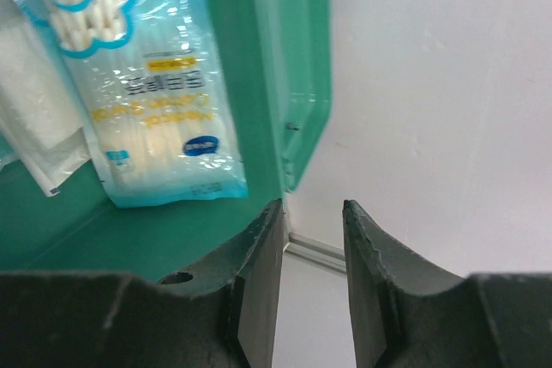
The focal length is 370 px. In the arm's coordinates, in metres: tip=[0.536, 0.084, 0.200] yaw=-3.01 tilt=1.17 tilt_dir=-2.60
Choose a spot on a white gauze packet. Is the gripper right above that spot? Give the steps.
White gauze packet: at (28, 87)
Spot straight below the gripper: (70, 139)
Error right in the image ≈ -0.011 m
Error up in the image ≈ 0.034 m
Image right, in the arm's axes = (cos(yaw), sin(yaw)) = (cos(-3.01), sin(-3.01)) = (-0.991, -0.131)
Image up, in the arm's axes = (-sin(yaw), cos(yaw)) = (0.131, -0.991)
Move = error right * image right + error up * image up = -0.011 * (-0.991, -0.131) + 0.034 * (0.131, -0.991) = (0.015, -0.032) m
Target = tip + move = (0.536, 0.084) + (0.015, -0.032) = (0.551, 0.052) m
Length of the move = sqrt(0.015^2 + (-0.032)^2) = 0.035 m
Lined up (within 0.02 m)? 0.035 >= 0.02, so no
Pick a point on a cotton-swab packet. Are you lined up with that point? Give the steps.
Cotton-swab packet: at (157, 95)
Spot straight below the gripper: (70, 139)
Error right in the image ≈ 0.038 m
Error up in the image ≈ 0.018 m
Image right, in the arm's axes = (cos(yaw), sin(yaw)) = (cos(-3.01), sin(-3.01)) = (-0.991, -0.131)
Image up, in the arm's axes = (-sin(yaw), cos(yaw)) = (0.131, -0.991)
Move = error right * image right + error up * image up = 0.038 * (-0.991, -0.131) + 0.018 * (0.131, -0.991) = (-0.035, -0.023) m
Target = tip + move = (0.536, 0.084) + (-0.035, -0.023) = (0.501, 0.061) m
Length of the move = sqrt((-0.035)^2 + (-0.023)^2) = 0.042 m
Lined up (within 0.02 m)? 0.042 >= 0.02, so no
